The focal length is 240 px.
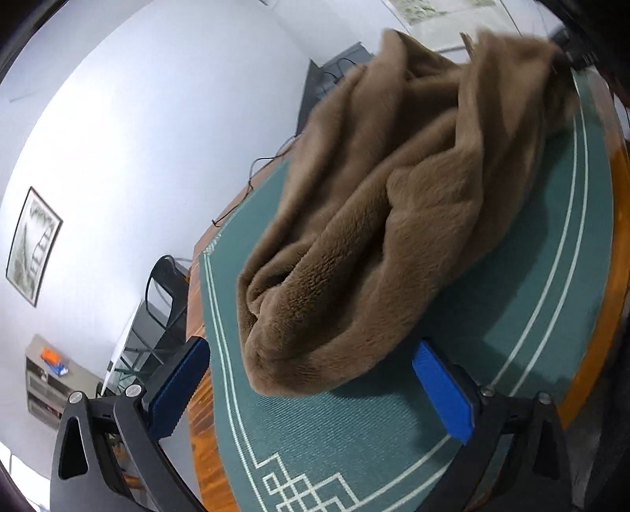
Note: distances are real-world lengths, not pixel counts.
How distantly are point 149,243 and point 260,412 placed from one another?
2192 mm

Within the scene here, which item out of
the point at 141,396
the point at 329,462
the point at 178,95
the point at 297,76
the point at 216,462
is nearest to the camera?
the point at 141,396

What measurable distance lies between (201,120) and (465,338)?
2275 mm

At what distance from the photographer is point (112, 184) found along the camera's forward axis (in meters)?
1.502

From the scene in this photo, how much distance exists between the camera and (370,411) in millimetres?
144

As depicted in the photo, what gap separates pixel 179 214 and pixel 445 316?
7.188 ft

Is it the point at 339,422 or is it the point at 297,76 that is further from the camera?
the point at 297,76

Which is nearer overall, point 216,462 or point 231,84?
point 216,462

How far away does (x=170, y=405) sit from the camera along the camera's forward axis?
2.79 inches

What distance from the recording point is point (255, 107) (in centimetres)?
180.6

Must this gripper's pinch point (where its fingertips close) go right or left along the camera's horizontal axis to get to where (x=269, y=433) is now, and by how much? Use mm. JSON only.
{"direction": "left", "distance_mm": 35}

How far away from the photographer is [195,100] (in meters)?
1.561

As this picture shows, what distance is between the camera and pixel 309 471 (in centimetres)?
13.6

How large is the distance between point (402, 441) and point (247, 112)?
2342 mm

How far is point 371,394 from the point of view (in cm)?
15.3

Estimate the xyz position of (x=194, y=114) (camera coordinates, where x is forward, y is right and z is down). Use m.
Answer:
(1.614, -0.996, -1.332)

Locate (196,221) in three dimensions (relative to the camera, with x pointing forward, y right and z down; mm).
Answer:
(1967, -1011, -416)

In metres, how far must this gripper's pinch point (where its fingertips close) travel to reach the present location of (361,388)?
0.072

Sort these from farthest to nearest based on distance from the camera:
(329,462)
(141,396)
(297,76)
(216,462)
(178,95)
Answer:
(297,76)
(178,95)
(216,462)
(329,462)
(141,396)

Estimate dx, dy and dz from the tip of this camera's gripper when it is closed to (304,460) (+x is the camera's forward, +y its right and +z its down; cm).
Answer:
(1.4, -0.3, 11.4)

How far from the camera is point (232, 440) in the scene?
19.2 cm

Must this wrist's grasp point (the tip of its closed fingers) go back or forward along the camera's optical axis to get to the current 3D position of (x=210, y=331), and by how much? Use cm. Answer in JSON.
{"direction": "forward", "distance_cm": 24.1}

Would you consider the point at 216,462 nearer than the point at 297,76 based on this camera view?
Yes

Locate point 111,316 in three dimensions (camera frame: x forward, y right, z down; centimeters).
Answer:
(185.4, -206.2, 49.7)

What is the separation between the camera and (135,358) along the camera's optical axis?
182.9cm

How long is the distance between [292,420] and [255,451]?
0.053 m

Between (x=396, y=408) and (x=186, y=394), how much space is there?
0.128 m
